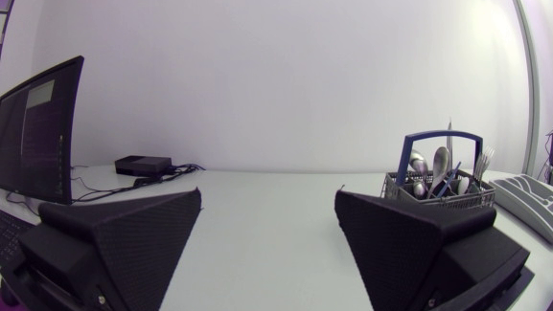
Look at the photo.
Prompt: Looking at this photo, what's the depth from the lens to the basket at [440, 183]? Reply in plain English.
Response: The basket at [440, 183] sits about 306 millimeters away.

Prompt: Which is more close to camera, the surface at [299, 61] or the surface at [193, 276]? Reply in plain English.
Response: The surface at [193, 276] is in front.

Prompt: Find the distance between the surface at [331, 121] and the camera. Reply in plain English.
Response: The camera is 768 millimeters from the surface at [331, 121].

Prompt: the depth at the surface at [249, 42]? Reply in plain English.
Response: 722 millimeters from the camera.

